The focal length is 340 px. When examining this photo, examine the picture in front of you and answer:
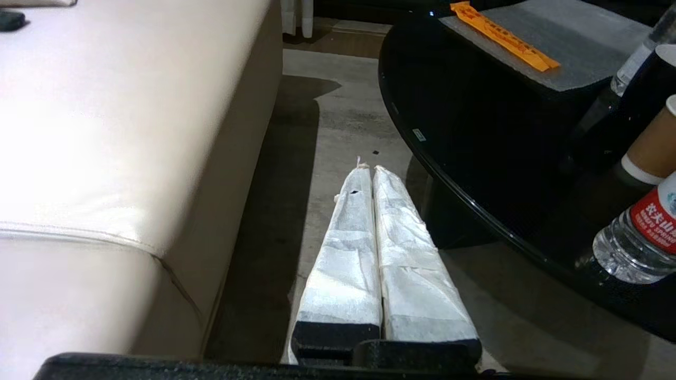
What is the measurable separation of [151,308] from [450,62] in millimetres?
610

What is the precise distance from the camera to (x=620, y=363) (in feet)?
2.317

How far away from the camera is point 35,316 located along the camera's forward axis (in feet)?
0.974

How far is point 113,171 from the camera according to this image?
402 mm

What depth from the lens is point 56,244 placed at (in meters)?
0.342

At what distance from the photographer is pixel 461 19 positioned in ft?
2.416

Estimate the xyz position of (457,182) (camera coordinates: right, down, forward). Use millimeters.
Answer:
(149, -16, 429)

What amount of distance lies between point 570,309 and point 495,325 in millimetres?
209

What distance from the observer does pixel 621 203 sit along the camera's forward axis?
0.437 meters

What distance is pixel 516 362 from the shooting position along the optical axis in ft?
2.308

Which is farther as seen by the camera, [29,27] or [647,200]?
[29,27]

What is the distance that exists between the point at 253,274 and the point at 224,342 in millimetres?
159

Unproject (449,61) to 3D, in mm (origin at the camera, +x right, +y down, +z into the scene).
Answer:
(207, -250, 638)

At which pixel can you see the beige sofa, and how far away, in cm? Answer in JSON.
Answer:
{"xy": [132, 131], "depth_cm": 44.4}

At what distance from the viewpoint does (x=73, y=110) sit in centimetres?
45.8

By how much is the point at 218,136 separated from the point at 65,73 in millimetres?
255

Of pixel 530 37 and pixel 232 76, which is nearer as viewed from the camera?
pixel 232 76

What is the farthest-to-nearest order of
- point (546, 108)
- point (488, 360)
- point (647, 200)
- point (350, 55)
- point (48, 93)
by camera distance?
point (350, 55) > point (488, 360) > point (546, 108) > point (48, 93) > point (647, 200)
